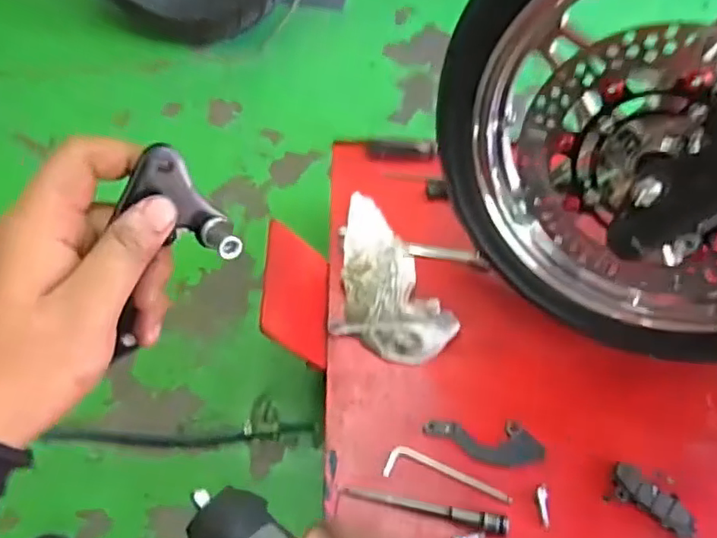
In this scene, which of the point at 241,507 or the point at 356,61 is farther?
the point at 356,61

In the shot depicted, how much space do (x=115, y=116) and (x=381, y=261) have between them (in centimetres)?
70.1

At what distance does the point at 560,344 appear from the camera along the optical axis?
2.316 feet

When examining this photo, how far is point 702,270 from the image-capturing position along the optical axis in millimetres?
579

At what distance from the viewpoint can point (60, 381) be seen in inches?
9.56

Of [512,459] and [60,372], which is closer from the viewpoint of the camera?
[60,372]

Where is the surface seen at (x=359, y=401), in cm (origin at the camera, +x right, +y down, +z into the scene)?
(0.1, 15.6, 71.4)

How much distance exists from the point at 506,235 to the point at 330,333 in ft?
0.82

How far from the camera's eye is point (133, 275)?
0.26 meters

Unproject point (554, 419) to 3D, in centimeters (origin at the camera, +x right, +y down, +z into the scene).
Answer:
(22.1, 17.1, 68.7)

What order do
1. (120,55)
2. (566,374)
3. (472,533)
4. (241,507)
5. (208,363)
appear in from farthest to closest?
(120,55), (208,363), (566,374), (472,533), (241,507)

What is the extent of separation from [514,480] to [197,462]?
41.0 cm

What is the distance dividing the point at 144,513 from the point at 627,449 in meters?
0.58

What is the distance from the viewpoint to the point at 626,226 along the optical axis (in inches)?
21.55

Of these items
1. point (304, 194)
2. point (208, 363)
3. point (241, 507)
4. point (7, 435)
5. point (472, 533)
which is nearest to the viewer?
point (7, 435)

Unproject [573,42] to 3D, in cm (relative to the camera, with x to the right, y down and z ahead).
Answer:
(20.4, -21.4, 57.7)

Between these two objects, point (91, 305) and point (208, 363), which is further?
point (208, 363)

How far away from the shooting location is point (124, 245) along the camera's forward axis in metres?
0.26

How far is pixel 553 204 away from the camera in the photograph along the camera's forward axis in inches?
25.18

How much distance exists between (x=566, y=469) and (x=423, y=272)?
28.9 cm

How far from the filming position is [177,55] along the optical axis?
4.053 feet

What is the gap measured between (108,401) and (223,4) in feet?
2.72

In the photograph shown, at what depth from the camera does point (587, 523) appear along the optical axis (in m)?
0.64
